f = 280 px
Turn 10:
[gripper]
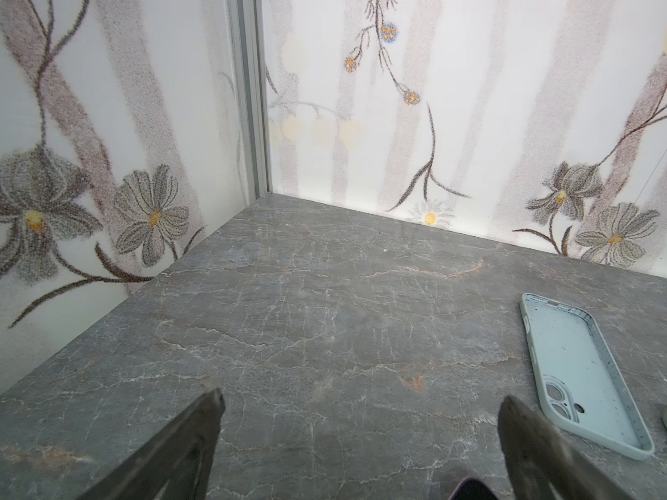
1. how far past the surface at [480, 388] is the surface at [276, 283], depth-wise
9.2 cm.
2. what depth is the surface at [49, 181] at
25.6 cm.
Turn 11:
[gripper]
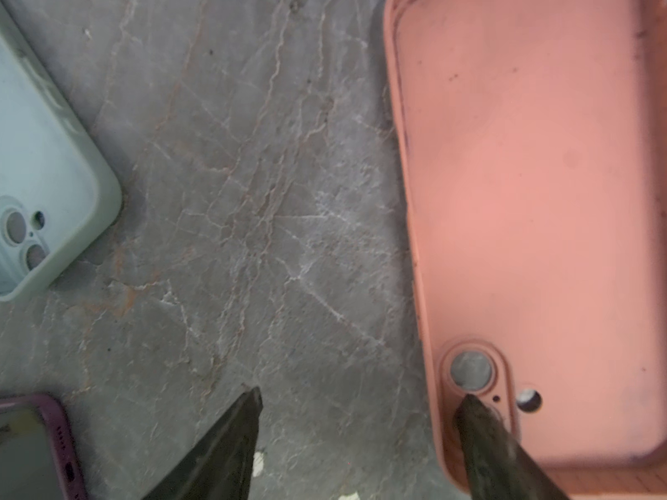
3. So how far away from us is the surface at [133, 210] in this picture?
12.6 cm.
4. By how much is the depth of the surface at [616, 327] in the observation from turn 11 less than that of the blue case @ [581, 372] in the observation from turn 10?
16.0 cm.
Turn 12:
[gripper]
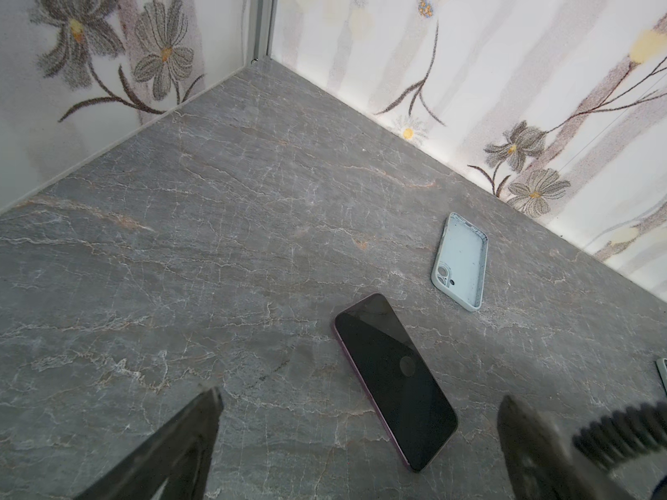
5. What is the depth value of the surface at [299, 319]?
28.0 cm.
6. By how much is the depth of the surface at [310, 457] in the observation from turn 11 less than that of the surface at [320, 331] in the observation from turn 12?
16.7 cm.
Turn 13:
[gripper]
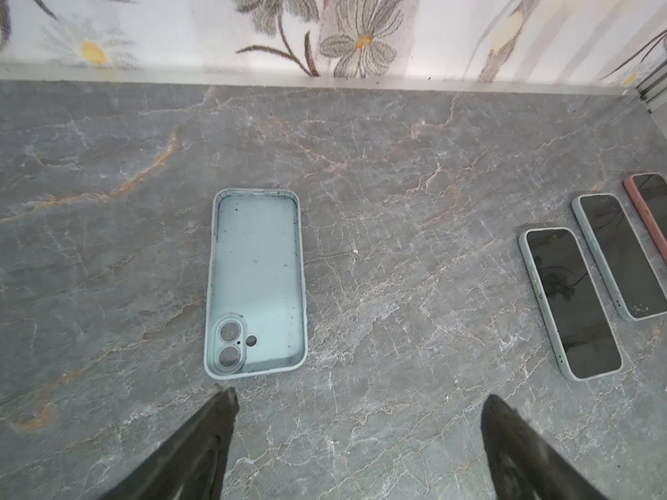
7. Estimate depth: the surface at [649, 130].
42.5 cm.
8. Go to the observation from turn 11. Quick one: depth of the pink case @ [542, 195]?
8.1 cm.
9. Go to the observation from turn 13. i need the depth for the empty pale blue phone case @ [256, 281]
24.5 cm.
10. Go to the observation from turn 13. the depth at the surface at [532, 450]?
6.5 cm.
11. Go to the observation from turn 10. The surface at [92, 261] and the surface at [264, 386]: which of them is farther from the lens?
The surface at [92, 261].
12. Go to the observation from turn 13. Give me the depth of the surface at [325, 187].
28.9 cm.
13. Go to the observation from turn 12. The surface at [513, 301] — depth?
38.8 cm.
